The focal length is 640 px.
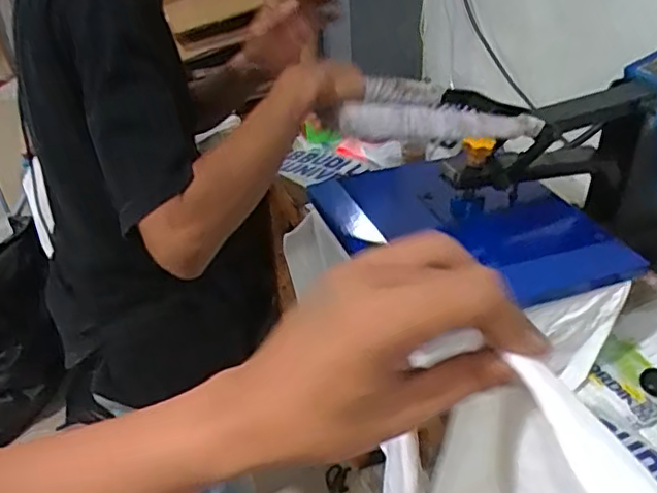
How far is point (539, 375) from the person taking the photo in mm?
273

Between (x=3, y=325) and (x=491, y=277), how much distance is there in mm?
1839

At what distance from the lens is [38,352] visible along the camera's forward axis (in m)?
1.89

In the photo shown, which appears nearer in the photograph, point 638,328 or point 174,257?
point 174,257

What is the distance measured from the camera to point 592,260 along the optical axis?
0.88 metres

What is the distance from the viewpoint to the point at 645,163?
40.76 inches

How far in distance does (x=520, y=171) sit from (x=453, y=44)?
75.3cm

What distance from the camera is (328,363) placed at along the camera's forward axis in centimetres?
26.9

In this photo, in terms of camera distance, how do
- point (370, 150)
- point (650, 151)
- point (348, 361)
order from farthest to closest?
point (370, 150) > point (650, 151) > point (348, 361)

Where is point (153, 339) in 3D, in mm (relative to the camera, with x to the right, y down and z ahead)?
(-251, 134, 920)

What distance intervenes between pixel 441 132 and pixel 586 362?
42.0cm

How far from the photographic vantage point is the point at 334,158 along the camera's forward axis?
64.68 inches

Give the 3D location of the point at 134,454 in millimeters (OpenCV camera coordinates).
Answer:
(-100, 108, 333)

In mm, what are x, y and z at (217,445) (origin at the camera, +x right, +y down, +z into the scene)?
(-52, 93, 300)

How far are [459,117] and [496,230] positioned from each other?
28.9cm

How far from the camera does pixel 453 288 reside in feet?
0.84

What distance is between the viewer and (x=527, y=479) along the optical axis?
1.098 feet

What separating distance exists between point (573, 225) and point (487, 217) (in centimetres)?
18.3

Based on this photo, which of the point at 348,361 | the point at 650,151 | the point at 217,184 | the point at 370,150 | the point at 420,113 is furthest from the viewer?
the point at 370,150

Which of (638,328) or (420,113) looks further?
(638,328)

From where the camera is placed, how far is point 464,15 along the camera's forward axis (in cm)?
157.1

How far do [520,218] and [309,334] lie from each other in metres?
0.82

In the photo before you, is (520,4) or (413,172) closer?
(413,172)
